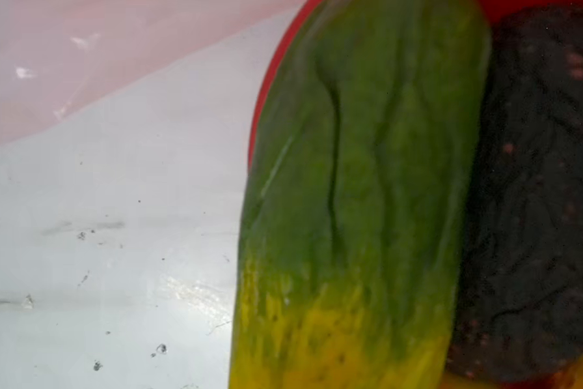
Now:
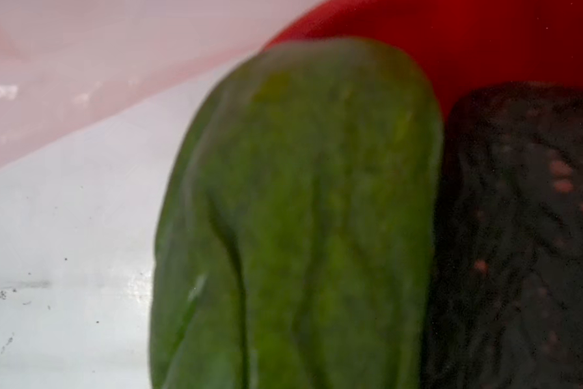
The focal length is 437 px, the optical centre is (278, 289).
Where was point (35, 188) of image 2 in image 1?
[117, 137]
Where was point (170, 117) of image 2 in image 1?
[238, 69]
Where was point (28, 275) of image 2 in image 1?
[106, 216]
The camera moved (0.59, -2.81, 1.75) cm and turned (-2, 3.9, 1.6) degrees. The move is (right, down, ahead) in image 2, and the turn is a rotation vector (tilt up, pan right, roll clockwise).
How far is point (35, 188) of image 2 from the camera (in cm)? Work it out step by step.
Match in image 1: (117, 137)
Lens distortion: small, but non-square pixels can throw off triangulation
Estimated depth ≈ 15.0 cm
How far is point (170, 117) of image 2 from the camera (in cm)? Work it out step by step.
Match in image 1: (238, 69)
Lens distortion: small, but non-square pixels can throw off triangulation
Estimated depth ≈ 13.1 cm
